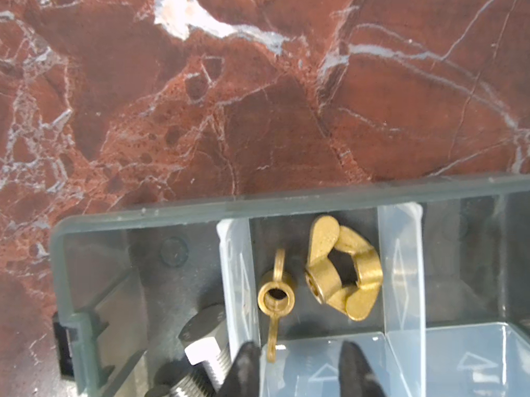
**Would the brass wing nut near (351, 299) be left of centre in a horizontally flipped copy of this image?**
Yes.

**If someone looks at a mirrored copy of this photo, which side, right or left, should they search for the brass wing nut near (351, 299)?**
Left.

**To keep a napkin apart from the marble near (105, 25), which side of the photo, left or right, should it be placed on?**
Right.

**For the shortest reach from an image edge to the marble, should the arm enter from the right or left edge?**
Left.

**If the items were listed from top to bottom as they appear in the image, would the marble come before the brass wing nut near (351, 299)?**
Yes.

